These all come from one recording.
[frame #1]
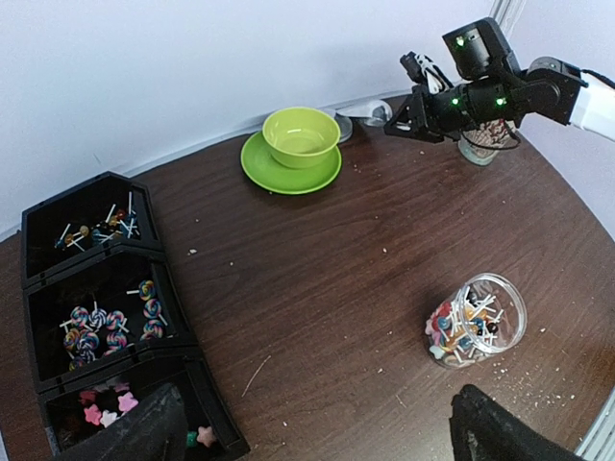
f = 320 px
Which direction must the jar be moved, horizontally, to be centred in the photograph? left
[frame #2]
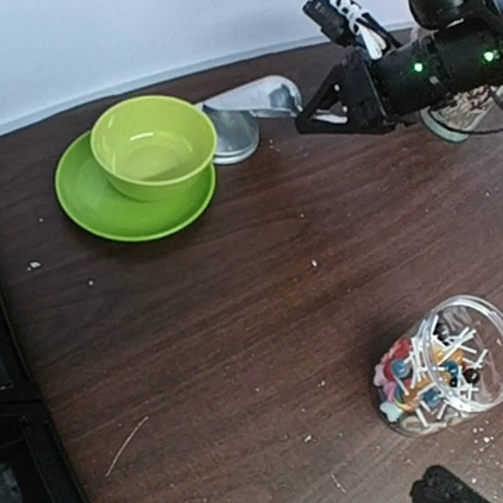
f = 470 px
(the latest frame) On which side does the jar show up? right
